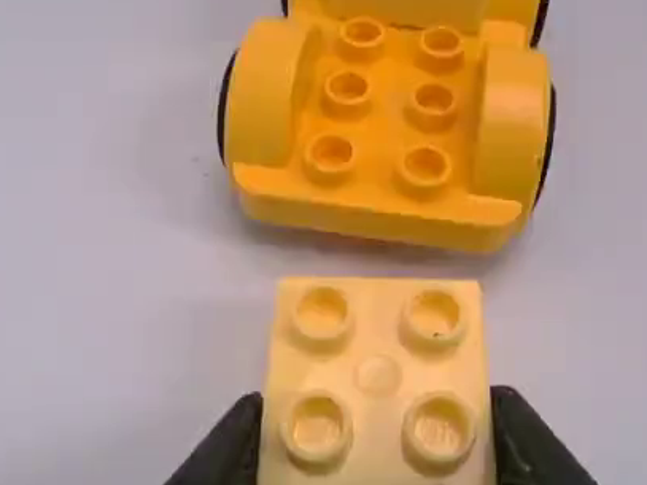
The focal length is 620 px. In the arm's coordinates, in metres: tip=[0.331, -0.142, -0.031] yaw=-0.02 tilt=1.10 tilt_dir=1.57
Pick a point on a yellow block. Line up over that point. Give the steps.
Yellow block: pixel (379, 473)
Where the gripper would land: (379, 425)
Gap right in the picture ≈ 0.000 m
Gap up in the picture ≈ -0.011 m
Picture right, in the arm's axes = (cos(yaw), sin(yaw)) = (cos(-0.02), sin(-0.02)) = (1.000, -0.020)
Picture up, in the arm's axes = (-sin(yaw), cos(yaw)) = (0.020, 1.000)
Move = gap right × picture right + gap up × picture up = 0.000 × (1.000, -0.020) + (-0.011) × (0.020, 1.000) = (0.000, -0.011) m
Goal = tip + move = (0.331, -0.142) + (0.000, -0.011) = (0.331, -0.153) m
Distance to move = √(0.000² + (-0.011)²) = 0.011 m
Lined up to begin with (within 0.02 m)? 0.011 < 0.02, so yes
